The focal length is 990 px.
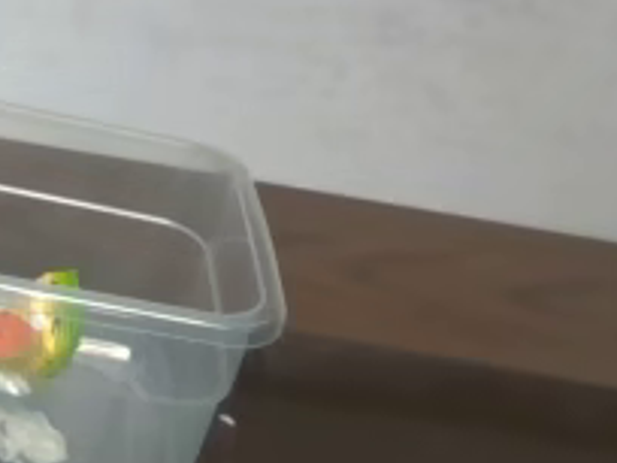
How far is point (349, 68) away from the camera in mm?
633

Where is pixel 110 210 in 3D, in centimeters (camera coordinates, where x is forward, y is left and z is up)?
(38.5, 7.9, 0.9)

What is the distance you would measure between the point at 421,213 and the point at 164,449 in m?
0.414

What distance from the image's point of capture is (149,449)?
0.995 ft

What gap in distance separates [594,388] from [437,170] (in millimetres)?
211

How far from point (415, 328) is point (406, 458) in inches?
4.78

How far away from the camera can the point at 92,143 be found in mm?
374

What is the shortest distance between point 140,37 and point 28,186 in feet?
0.758

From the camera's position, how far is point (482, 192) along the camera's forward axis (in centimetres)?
70.0

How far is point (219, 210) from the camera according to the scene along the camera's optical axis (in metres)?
0.361

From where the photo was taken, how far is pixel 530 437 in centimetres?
47.8

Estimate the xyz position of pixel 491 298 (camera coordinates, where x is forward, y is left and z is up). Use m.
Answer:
(0.603, -0.102, -0.040)

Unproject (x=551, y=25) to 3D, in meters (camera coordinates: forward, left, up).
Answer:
(0.658, -0.143, 0.124)

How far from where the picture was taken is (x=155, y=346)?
10.91 inches

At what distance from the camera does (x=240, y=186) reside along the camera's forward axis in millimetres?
358

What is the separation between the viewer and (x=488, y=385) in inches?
19.41

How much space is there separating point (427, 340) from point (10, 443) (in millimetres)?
280
